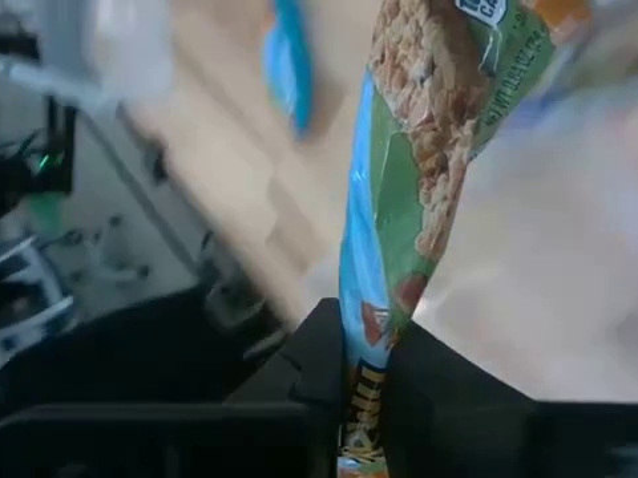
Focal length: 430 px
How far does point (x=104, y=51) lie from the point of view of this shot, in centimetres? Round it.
Maybe 52 centimetres.
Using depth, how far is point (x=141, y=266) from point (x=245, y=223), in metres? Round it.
They're about 2.56 metres apart.
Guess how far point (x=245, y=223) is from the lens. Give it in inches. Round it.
18 inches.
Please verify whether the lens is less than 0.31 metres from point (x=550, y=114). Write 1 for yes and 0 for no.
1
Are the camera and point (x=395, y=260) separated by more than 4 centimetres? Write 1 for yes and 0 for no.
1
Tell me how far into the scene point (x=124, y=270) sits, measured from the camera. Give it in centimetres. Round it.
It's roughly 291 centimetres from the lens.
